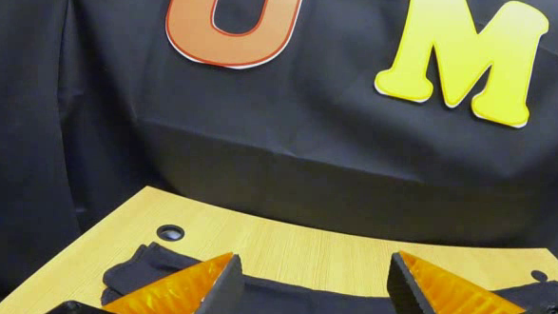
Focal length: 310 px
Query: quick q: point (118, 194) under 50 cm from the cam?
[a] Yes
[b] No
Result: b
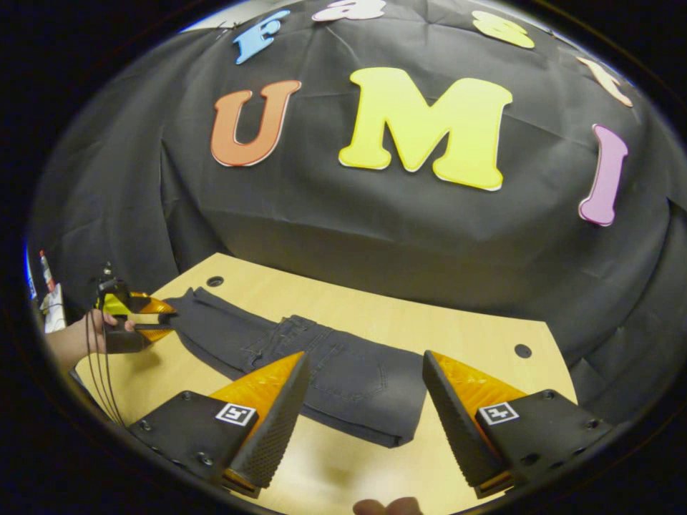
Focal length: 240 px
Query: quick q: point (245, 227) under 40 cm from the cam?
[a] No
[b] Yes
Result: a
